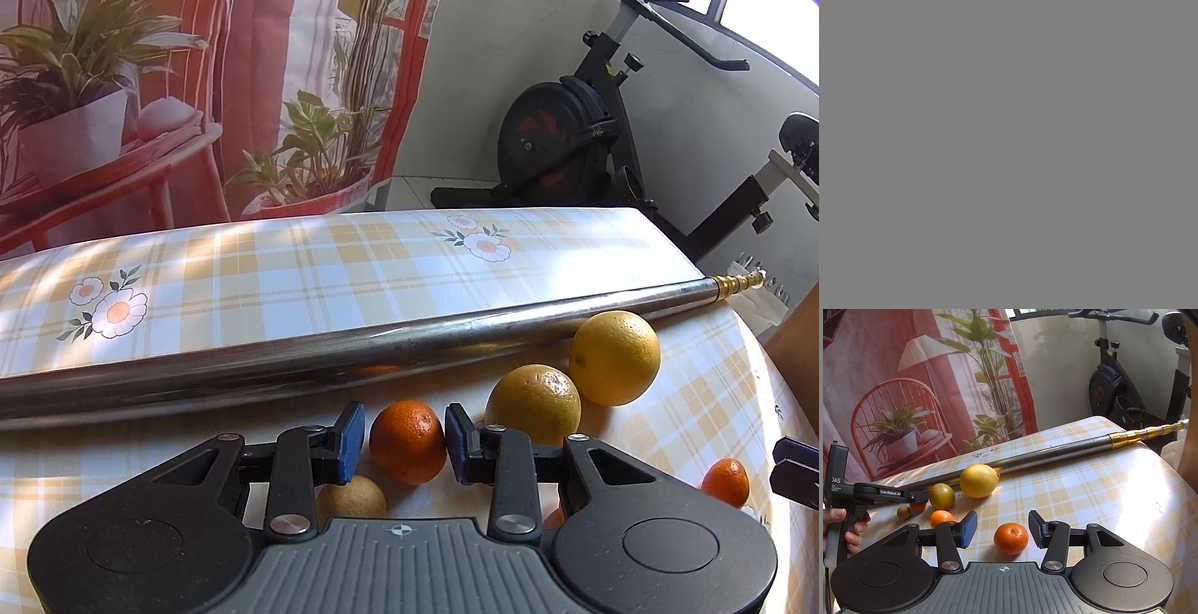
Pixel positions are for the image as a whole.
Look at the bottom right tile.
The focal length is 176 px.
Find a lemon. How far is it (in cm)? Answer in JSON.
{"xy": [979, 481], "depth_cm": 26.4}
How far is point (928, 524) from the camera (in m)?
0.275
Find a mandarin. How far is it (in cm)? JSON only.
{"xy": [1011, 538], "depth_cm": 17.9}
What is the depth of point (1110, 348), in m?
0.650
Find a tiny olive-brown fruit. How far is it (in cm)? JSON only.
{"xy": [904, 512], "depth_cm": 29.2}
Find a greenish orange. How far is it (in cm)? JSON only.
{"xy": [942, 497], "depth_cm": 27.5}
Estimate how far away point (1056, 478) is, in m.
0.275
